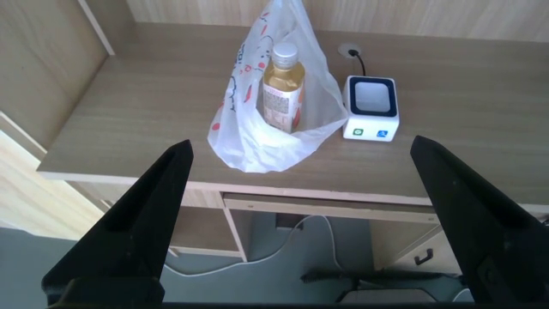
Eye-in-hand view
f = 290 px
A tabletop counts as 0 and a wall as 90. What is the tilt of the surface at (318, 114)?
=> 39°
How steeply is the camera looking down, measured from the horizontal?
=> 55°
